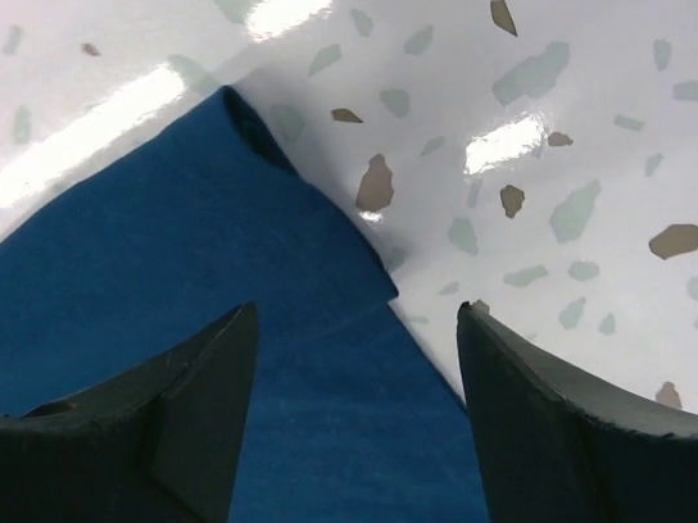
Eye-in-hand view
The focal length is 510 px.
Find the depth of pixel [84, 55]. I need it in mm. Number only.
164
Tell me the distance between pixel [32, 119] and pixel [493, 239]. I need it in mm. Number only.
169
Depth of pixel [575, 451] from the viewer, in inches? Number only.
3
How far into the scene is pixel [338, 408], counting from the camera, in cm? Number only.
23
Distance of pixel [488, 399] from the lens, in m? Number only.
0.11
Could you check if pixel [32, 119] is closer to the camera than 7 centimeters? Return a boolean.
false
